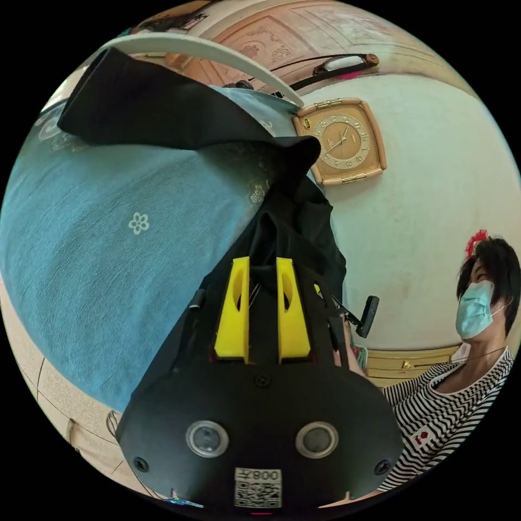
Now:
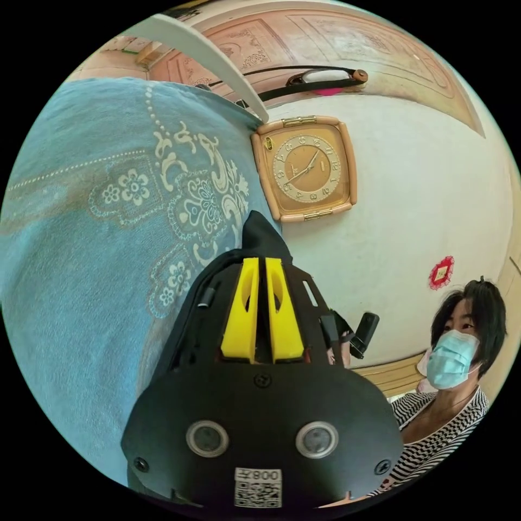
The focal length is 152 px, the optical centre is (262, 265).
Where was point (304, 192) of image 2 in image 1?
[341, 160]
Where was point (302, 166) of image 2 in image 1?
[336, 139]
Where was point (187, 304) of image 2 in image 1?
[266, 206]
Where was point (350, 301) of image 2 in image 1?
[391, 267]
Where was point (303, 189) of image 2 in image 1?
[339, 157]
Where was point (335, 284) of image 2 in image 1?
[375, 247]
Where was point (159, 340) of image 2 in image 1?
[251, 217]
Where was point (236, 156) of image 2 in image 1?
[284, 133]
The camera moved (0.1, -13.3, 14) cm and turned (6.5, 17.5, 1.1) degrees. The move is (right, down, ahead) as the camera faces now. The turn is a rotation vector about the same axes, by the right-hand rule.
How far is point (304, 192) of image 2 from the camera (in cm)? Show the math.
Match in image 1: (341, 160)
Lens distortion: too large to triangulate
Depth: about 54.1 cm
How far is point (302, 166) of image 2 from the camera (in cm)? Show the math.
Match in image 1: (336, 139)
Lens distortion: too large to triangulate
Depth: about 48.9 cm
